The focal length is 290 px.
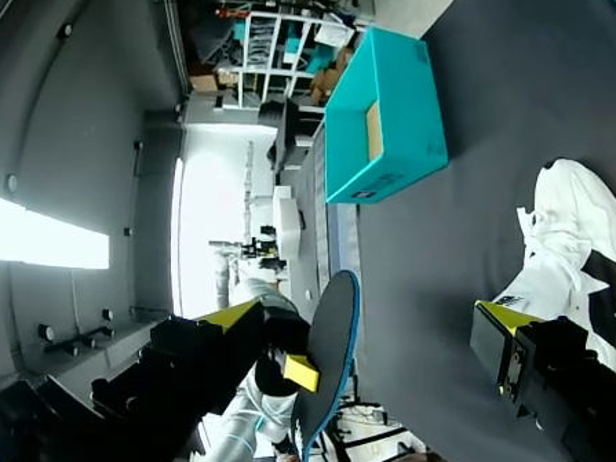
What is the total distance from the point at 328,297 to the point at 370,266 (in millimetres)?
627

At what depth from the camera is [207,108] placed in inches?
187.73

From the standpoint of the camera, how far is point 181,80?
438.3cm

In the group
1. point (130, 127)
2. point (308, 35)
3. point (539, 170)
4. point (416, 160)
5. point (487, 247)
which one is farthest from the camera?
point (130, 127)

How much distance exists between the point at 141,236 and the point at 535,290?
5269mm

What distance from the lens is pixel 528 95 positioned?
275 millimetres

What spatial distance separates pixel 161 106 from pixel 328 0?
357.6 centimetres

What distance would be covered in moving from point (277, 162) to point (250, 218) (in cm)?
96.0

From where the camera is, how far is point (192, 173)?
4706mm

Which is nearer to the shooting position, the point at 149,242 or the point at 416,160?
the point at 416,160

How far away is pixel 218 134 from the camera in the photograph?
479.9 cm

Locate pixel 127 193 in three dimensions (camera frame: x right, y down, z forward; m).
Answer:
(-3.115, -0.515, 4.217)

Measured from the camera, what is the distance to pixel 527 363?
0.056 m

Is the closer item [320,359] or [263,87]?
[320,359]

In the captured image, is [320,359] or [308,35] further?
[308,35]

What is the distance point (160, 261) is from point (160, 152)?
1872mm

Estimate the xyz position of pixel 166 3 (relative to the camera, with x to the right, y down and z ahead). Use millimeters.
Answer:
(-2093, -2794, 2592)

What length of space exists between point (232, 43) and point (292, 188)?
222.6cm

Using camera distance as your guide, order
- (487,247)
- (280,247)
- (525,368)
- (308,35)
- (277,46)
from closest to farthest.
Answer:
(525,368) → (487,247) → (280,247) → (308,35) → (277,46)

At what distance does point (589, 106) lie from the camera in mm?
186

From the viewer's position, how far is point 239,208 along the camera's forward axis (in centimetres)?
470.3

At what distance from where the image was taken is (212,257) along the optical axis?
1715 millimetres

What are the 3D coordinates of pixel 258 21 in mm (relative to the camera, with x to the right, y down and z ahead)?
(-719, -2378, 2718)
